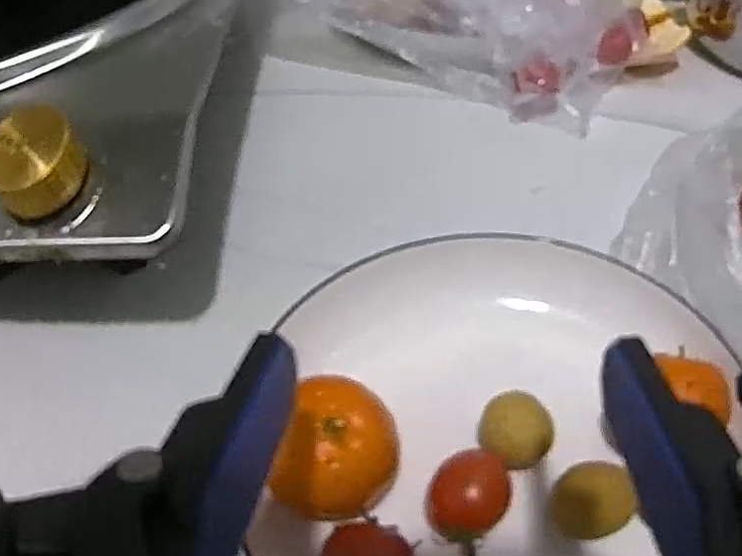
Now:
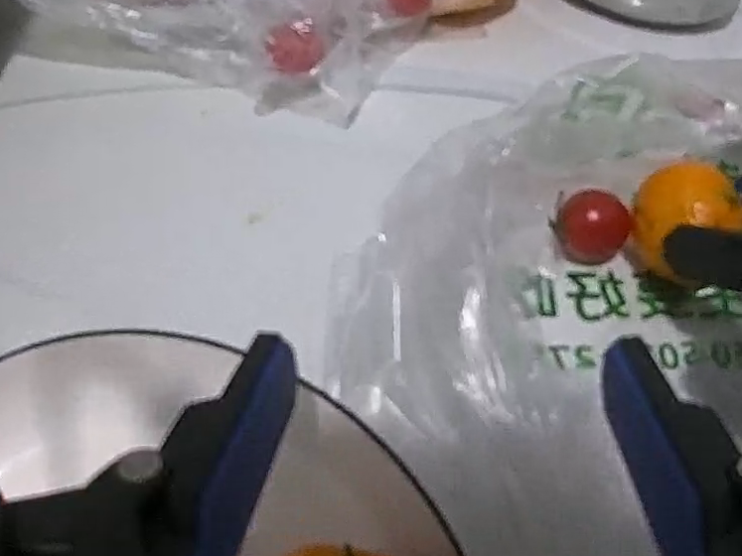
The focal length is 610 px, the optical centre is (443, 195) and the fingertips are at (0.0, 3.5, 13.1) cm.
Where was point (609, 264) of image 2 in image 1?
out of view
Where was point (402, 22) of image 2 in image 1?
[609, 68]
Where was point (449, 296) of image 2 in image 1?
[694, 240]
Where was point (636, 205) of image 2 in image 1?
out of view
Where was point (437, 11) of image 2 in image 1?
[632, 63]
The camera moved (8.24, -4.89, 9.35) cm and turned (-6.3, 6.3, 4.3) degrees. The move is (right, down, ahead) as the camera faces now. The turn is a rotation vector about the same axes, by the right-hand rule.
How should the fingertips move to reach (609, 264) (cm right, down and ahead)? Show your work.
In image 1: out of view, so can't triangulate
Depth by eye ≈ 22.1 cm
Right of the camera ≈ 6.2 cm
Down from the camera ≈ 2.6 cm
Offset = (right, down, depth) − fingertips = (6.2, 2.6, 22.1) − (0.0, 3.5, 13.1) = (6.2, -0.9, 9.0) cm
Is that point where the fingertips would close? no
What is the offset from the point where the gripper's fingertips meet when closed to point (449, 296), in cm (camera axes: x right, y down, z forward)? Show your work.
In image 1: (694, 240)
Lens distortion: too large to triangulate
Depth by eye ≈ 14.4 cm
Right of the camera = (x − centre x) × depth ÷ focal length = (449 − 443) × 14.4 ÷ 610 = 0.1 cm
Down from the camera = (y − centre y) × depth ÷ focal length = (296 − 195) × 14.4 ÷ 610 = 2.4 cm
Offset = (right, down, depth) − fingertips = (0.1, 2.4, 14.4) − (0.0, 3.5, 13.1) = (0.1, -1.1, 1.3) cm
Is that point where the fingertips would close? no
